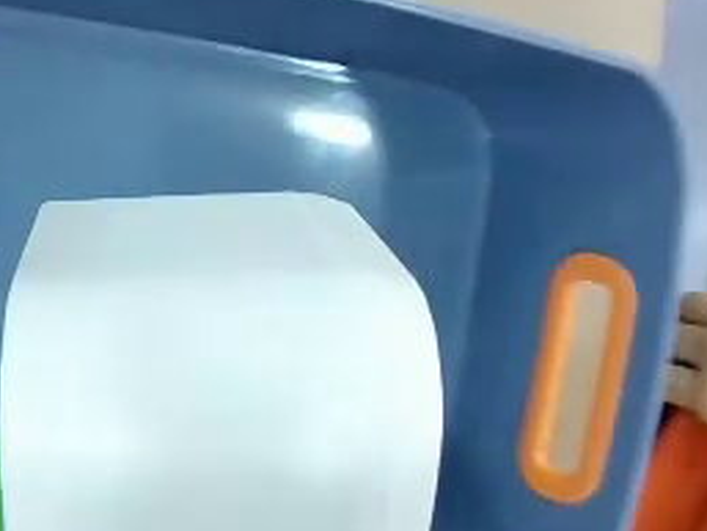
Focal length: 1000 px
Q: How far away from the viewer does pixel (273, 83) sit (cm)? Number only.
A: 31.1
Q: Out of the clock at (221, 477) and pixel (474, 257), which one is the farther away?
A: pixel (474, 257)
Q: Is it pixel (89, 504) or pixel (529, 301) that's farther from the camera?
A: pixel (529, 301)
Q: Give an estimate of the distance between pixel (636, 422) and the clock at (221, 477). Use cm. Number only.
A: 24.4
Q: Which of pixel (504, 480) and pixel (147, 130) is at the greater distance from the camera?
A: pixel (504, 480)
